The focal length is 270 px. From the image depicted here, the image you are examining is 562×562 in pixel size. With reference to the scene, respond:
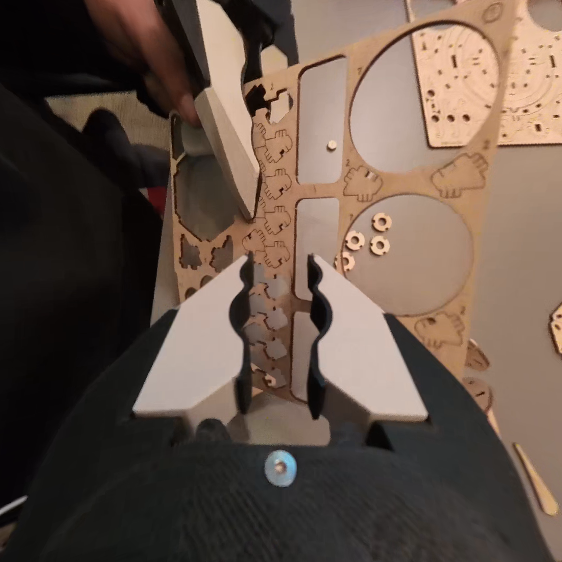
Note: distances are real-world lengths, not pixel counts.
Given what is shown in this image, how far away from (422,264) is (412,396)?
0.21 m

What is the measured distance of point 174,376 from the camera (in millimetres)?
71

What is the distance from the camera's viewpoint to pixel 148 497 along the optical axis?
0.05m

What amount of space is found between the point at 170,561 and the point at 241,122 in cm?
15.8

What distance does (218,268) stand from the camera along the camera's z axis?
192mm

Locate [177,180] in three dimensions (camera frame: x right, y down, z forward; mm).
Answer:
(-85, -83, 223)

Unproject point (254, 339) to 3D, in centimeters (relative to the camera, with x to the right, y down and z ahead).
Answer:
(-1.6, 3.6, 17.1)

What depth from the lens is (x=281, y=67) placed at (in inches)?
6.48

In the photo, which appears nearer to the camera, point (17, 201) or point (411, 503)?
point (411, 503)

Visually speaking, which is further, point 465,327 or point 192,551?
point 465,327

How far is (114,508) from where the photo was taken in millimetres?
45

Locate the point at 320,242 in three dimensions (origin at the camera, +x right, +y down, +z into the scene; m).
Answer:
(0.035, -0.034, 0.240)

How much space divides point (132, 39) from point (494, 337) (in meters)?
0.34

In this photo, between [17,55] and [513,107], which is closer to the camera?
[17,55]

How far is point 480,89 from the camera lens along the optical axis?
0.27 metres

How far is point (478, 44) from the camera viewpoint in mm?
274

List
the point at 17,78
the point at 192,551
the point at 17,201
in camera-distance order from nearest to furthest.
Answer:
1. the point at 192,551
2. the point at 17,201
3. the point at 17,78

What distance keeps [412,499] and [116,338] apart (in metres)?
0.23

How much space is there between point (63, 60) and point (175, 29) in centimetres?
16.8

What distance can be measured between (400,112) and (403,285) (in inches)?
6.66

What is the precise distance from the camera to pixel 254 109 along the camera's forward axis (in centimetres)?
15.5

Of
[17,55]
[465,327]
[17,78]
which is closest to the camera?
[465,327]

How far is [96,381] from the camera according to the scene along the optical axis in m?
0.07
